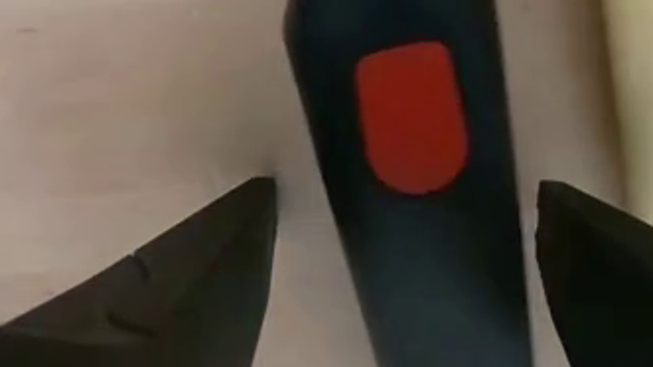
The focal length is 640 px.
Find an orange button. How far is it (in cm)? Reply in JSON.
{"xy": [407, 81], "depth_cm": 7.8}
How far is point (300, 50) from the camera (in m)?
0.079
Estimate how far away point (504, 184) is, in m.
0.086
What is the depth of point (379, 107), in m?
0.079
